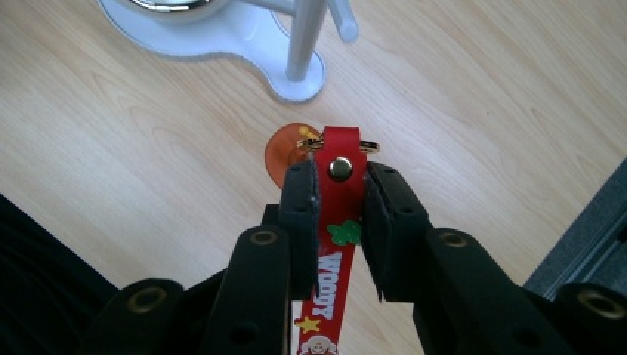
- So how far away from us is the point at column 516, row 188 in this picture? Roughly is fine. Tell me briefly.
- Looks like 35 centimeters.
- So how far away from us is the point at column 623, row 107 in this picture? Roughly is fine. Tell me briefly.
- Looks like 36 centimeters.
- So how far away from us is the point at column 541, row 73 in this picture? Roughly is fine. Tell me briefly.
- Looks like 35 centimeters.
- So how far away from us is the red keychain strap near column 340, row 215 in this picture? Roughly is fine. Tell me briefly.
- Looks like 10 centimeters.
- So how far away from us is the point at column 184, row 207 in this picture? Roughly is fine. Tell me briefly.
- Looks like 32 centimeters.
